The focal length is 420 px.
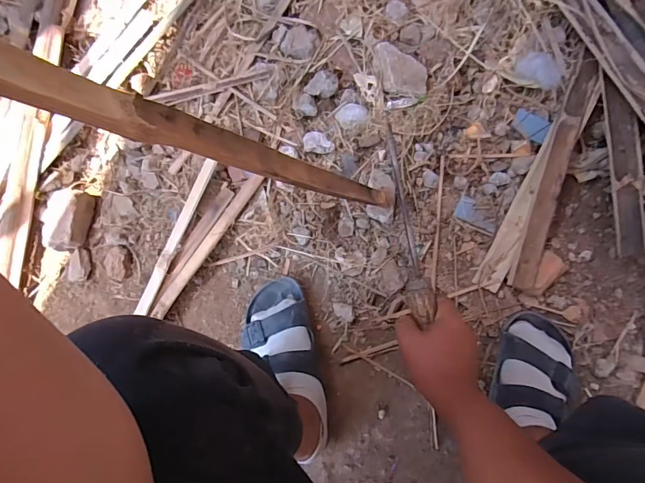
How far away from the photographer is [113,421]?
18.8 cm

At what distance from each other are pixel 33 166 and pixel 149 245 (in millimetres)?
262

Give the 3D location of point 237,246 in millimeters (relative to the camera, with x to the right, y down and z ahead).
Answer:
(-145, 8, 709)

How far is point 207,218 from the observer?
69.8 cm

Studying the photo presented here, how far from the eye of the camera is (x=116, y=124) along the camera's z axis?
197mm

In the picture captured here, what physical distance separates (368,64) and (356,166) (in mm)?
170

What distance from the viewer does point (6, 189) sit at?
76.1 centimetres

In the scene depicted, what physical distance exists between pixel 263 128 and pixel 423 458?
589 millimetres

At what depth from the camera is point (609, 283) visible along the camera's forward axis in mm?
644

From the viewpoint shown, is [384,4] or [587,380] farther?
[384,4]

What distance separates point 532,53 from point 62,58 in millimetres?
838

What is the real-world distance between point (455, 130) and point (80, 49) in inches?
28.47

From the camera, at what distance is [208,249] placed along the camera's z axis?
0.691m

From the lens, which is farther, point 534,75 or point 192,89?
point 192,89

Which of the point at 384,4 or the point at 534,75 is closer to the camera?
the point at 534,75

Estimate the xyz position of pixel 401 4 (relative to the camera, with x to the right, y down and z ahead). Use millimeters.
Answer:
(134, -406, 711)

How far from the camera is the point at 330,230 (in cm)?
68.3

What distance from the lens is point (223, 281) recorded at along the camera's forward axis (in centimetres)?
71.5

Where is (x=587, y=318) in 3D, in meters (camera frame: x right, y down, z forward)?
(0.396, 0.115, 0.621)

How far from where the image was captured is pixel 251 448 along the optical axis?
0.296 m

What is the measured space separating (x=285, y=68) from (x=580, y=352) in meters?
0.659
